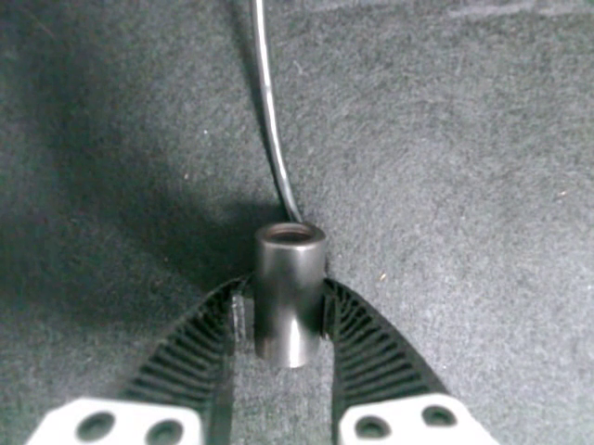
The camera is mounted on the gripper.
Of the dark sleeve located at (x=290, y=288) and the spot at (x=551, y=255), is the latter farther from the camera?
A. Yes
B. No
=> A.
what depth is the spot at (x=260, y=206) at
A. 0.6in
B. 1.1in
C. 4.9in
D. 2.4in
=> C.
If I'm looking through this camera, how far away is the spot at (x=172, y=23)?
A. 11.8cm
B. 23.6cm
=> A.
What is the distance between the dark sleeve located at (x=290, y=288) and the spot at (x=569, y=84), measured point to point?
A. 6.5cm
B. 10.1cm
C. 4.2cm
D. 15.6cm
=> B.
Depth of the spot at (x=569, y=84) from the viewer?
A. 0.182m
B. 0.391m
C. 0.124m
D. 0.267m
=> C.
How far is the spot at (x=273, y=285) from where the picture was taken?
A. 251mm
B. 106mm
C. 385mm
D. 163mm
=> B.
